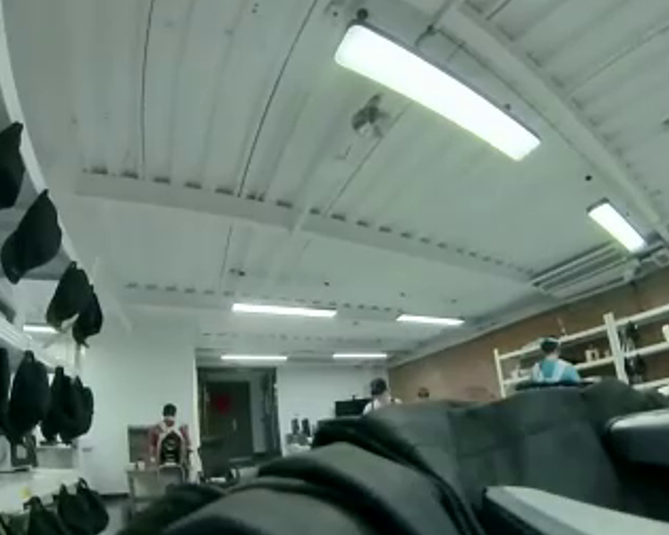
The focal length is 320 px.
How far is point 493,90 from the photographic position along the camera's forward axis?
1703 mm

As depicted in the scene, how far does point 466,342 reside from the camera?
5.002 meters

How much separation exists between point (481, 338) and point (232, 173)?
13.959 ft

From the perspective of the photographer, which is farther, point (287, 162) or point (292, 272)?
point (292, 272)

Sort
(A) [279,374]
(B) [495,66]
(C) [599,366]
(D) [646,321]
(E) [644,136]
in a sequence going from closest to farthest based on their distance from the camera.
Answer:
(B) [495,66] → (E) [644,136] → (D) [646,321] → (C) [599,366] → (A) [279,374]

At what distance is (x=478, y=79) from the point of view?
65.60 inches

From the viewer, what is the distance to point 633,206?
2.286m

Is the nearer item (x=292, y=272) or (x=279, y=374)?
(x=292, y=272)

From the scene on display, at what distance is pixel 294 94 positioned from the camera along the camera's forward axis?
6.236ft

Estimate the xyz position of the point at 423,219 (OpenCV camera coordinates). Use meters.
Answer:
(0.819, -0.474, 3.004)

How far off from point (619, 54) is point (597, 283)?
10.589ft

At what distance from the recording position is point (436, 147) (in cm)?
219.5

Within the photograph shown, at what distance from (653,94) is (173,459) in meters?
5.639

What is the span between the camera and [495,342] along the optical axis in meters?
4.477

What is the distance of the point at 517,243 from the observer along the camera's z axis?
3.295 meters

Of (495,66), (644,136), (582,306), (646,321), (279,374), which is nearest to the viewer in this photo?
(495,66)

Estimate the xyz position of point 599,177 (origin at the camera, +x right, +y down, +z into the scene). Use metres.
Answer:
(2.213, -0.928, 2.172)

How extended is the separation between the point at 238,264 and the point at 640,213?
436.2 cm

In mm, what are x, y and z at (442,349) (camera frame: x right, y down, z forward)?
(1885, 1451, 5372)

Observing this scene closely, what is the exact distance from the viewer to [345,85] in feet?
6.005

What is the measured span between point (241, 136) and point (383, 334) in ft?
12.250

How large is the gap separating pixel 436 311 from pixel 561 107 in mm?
3533
